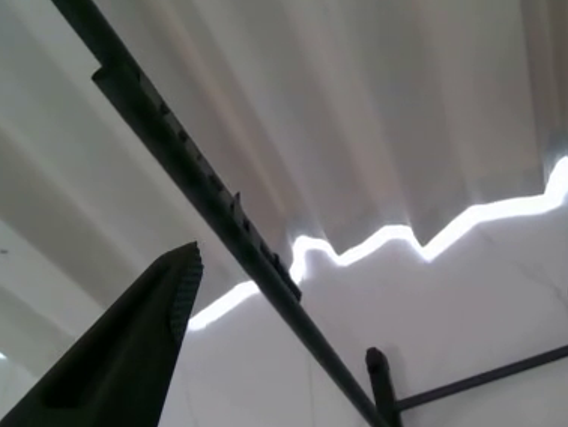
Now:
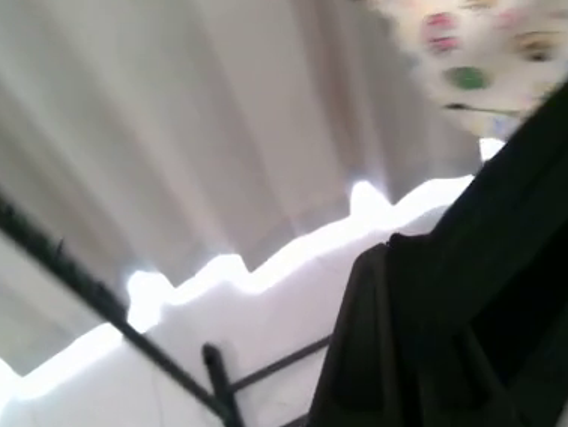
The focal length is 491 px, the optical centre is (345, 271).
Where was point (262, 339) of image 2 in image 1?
[436, 349]
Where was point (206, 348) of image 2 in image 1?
[371, 353]
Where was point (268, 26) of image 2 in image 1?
out of view
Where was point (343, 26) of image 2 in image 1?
out of view
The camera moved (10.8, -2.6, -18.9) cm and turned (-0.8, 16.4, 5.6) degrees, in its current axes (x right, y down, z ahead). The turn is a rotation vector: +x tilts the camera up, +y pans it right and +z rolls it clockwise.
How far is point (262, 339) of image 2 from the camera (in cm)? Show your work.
In image 1: (436, 349)
Lens distortion: small
Corrected for the turn = (436, 349) rotated by (0.8, -16.4, -5.6) degrees = (301, 339)
Disparity in x = 301 - 262 = 39 px
Pixels from centre = 301 - 345 = -44 px
Depth = (focal length * move right - pixels from centre * move ahead) / disparity = (491 * 10.8 - (-44) * (-18.9)) / 39 = (5302.8 - 831.6) / 39 = 4471.2 / 39 = 114.6 cm
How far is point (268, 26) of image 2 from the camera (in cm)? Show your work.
In image 1: out of view, so can't triangulate
Estimated depth ~ 88.8 cm
